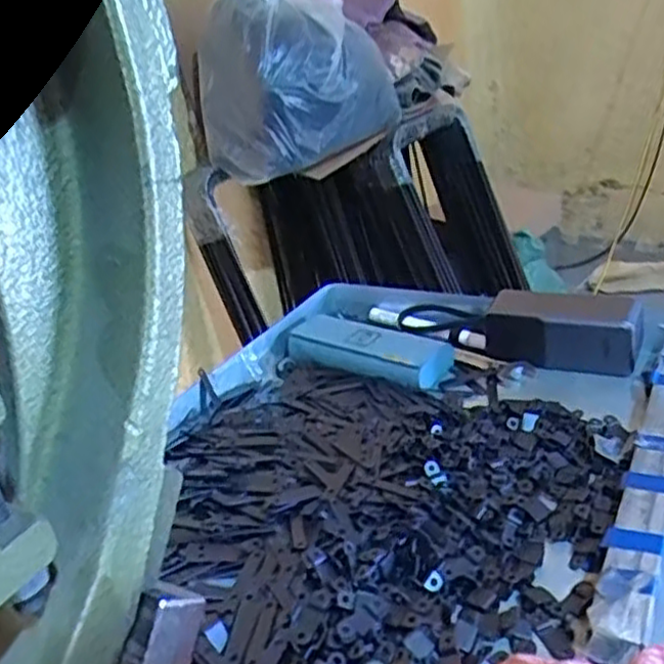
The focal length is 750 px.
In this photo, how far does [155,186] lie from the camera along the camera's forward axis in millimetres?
197

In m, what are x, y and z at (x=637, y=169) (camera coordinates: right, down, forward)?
(0.986, -0.524, 2.368)

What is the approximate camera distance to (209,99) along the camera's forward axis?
4.679 feet

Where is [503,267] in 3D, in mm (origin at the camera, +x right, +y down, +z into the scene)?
(414, -155, 1781)

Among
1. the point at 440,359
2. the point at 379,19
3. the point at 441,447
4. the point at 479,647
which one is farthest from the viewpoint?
the point at 379,19

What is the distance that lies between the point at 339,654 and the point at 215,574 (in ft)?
0.320

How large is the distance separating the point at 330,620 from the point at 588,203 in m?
2.418

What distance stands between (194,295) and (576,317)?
1.175 meters

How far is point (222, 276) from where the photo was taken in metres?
1.574

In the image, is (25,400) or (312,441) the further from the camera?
(312,441)

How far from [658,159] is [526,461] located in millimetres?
2144

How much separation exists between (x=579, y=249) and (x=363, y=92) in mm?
1532

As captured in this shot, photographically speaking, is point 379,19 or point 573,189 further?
point 573,189

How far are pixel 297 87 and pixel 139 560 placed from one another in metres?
1.212

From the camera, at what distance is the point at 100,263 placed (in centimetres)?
20.8

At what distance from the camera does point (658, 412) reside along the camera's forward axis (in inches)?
21.53

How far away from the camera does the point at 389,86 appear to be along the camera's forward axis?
4.905 ft

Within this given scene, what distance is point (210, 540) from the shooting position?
1.593ft

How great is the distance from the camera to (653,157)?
2.314 metres

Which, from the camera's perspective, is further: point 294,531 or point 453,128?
point 453,128

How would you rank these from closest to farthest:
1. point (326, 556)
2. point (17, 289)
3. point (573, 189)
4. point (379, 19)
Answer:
point (17, 289) → point (326, 556) → point (379, 19) → point (573, 189)

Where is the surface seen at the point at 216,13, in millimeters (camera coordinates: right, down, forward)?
(-205, -565, 1329)

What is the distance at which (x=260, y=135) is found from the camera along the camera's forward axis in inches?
53.09
